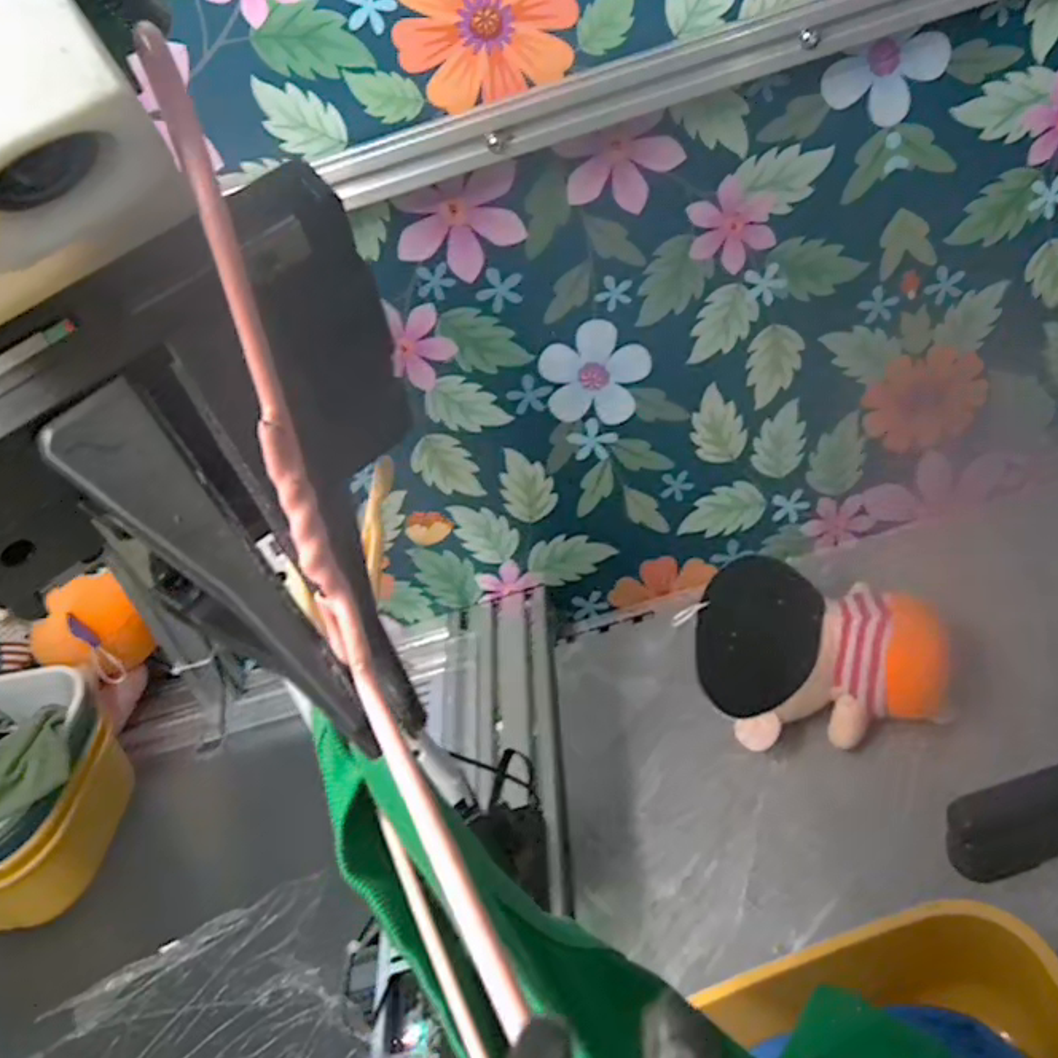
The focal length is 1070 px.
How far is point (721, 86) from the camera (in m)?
0.71
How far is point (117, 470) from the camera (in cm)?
20.3
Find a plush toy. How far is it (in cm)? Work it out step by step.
Location: (802, 654)
Endpoints: (697, 653), (950, 653)
Apparent size = 950 - 697 = 253 px
Real size ≈ 16.8 cm
Distance from the camera = focal length × real size / apparent size = 1070 × 16.8 / 253 = 71.1 cm
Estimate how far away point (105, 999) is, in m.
0.76
